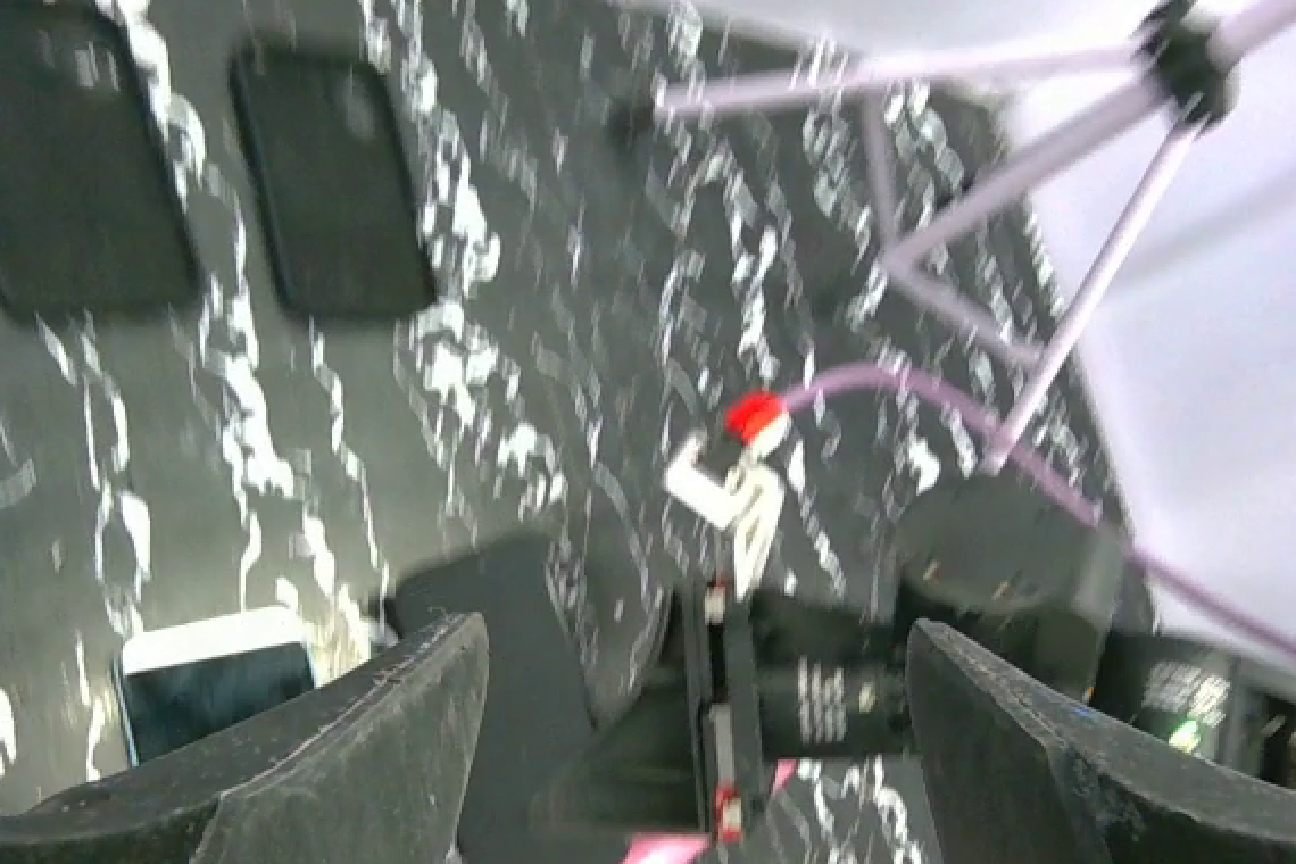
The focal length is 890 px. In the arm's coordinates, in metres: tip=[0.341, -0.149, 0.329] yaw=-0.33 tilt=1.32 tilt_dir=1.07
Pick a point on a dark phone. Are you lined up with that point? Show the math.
Dark phone: at (317, 112)
Spot straight below the gripper: (303, 793)
Gap right in the image: about -0.057 m
Gap up in the image: about 0.333 m
Image right, in the arm's axes = (cos(yaw), sin(yaw)) = (cos(-0.33), sin(-0.33)) = (0.946, -0.324)
Image up, in the arm's axes = (-sin(yaw), cos(yaw)) = (0.324, 0.946)
Move = gap right * image right + gap up * image up = -0.057 * (0.946, -0.324) + 0.333 * (0.324, 0.946) = (0.054, 0.333) m
Target = tip + move = (0.341, -0.149) + (0.054, 0.333) = (0.395, 0.184) m
Distance to move = sqrt(0.054^2 + 0.333^2) = 0.337 m
Lined up (within 0.02 m)? 0.337 >= 0.02, so no
